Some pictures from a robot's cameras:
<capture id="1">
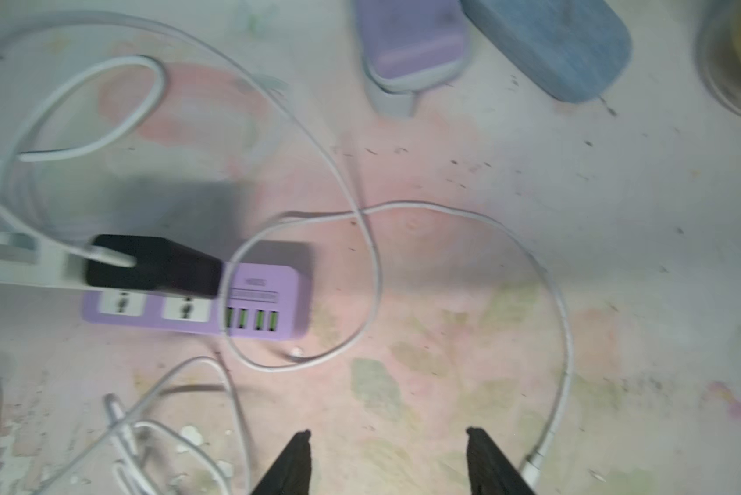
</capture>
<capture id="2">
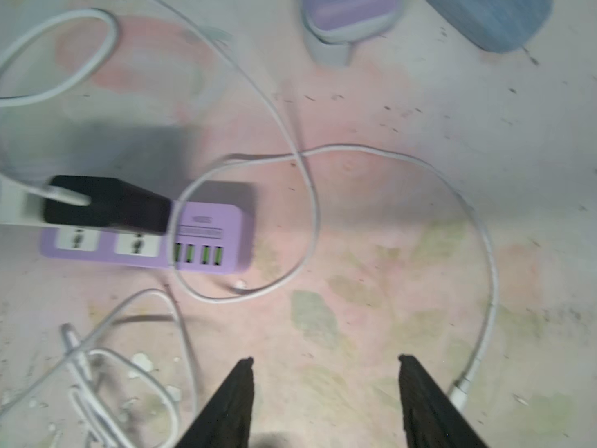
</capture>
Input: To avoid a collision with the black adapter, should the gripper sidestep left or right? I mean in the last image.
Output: right
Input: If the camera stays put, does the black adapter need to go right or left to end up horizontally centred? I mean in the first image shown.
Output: right
